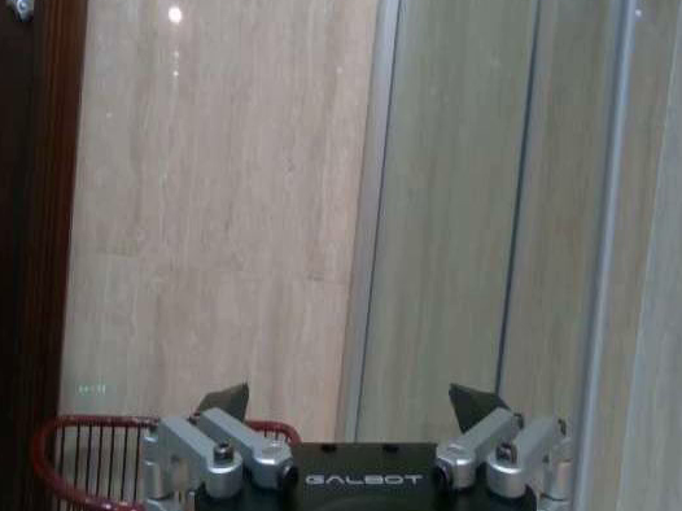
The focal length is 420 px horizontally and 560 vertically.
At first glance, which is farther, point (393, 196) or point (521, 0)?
point (393, 196)

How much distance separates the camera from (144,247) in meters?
0.710

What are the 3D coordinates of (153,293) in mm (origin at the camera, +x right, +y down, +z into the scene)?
(-323, 49, 719)

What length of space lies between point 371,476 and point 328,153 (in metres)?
0.711

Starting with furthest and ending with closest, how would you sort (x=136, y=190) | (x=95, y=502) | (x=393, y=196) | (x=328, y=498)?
(x=393, y=196) > (x=136, y=190) > (x=95, y=502) > (x=328, y=498)

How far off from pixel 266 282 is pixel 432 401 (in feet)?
1.127

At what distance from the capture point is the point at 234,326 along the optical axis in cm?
76.8

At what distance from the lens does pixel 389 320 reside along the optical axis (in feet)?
2.429

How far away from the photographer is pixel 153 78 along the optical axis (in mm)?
698

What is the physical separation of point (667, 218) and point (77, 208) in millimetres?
1334

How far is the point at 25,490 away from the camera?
646mm

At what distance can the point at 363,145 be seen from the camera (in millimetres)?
836

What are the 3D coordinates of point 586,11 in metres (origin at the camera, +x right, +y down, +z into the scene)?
(0.264, -0.197, 0.460)

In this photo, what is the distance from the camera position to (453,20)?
2.134ft

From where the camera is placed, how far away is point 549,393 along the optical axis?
1.506 ft

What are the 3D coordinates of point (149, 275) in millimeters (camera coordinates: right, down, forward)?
(-329, 25, 716)

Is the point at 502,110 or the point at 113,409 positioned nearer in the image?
the point at 502,110

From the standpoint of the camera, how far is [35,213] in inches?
25.08

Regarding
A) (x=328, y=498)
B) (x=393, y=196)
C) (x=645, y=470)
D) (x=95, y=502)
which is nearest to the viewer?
(x=328, y=498)

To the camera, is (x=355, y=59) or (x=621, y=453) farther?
(x=621, y=453)

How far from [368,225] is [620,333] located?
0.764m

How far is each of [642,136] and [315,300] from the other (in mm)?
920

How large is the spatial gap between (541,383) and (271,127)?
540 millimetres
